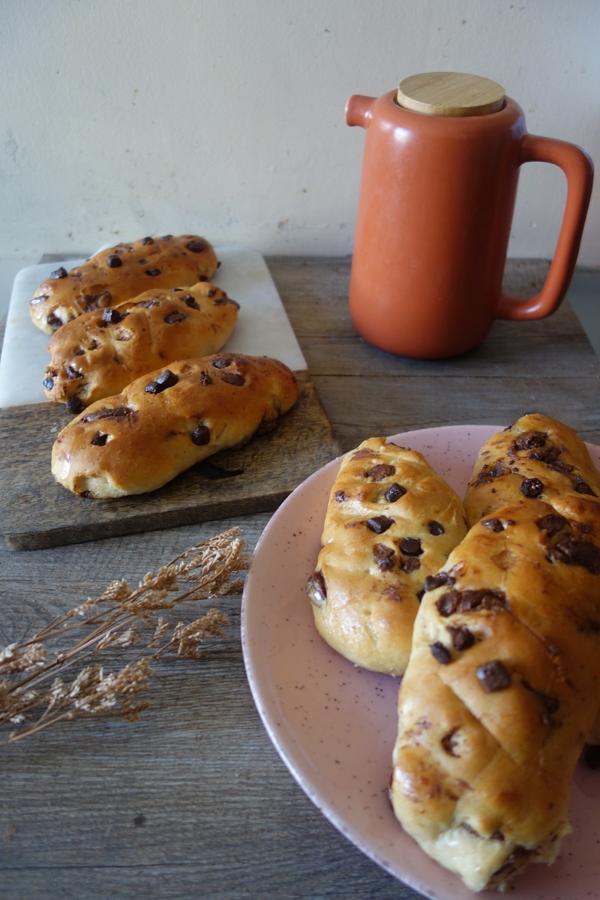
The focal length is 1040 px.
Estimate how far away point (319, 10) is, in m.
0.765
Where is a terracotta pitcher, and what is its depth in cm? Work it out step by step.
Pixel: (448, 215)
Opposite edges: (429, 358), (467, 75)
Size in pixels = √((467 − 429)² + (358 − 75)²) = 286 px
Real size ≈ 18.9 cm
Depth = focal length × real size ÷ size in pixels = 1040 × 18.9 ÷ 286 = 68.7 cm
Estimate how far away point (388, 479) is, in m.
0.568
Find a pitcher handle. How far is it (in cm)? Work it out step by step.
Pixel: (568, 228)
Opposite edges: (541, 318), (569, 145)
Size in pixels = √((569 − 541)² + (318 − 145)²) = 175 px
Real size ≈ 11.5 cm
Depth = focal length × real size ÷ size in pixels = 1040 × 11.5 ÷ 175 = 68.3 cm
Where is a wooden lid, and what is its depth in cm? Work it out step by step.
Pixel: (450, 94)
Opposite edges: (397, 91), (503, 96)
Size in pixels = √((503 − 397)² + (96 − 91)²) = 106 px
Real size ≈ 6.7 cm
Depth = focal length × real size ÷ size in pixels = 1040 × 6.7 ÷ 106 = 65.7 cm
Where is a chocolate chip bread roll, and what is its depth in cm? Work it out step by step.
Pixel: (171, 424)
Opposite edges: (52, 472), (292, 373)
Size in pixels = √((292 − 52)² + (472 − 373)²) = 260 px
Real size ≈ 15.9 cm
Depth = focal length × real size ÷ size in pixels = 1040 × 15.9 ÷ 260 = 63.6 cm
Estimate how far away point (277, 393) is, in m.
0.674
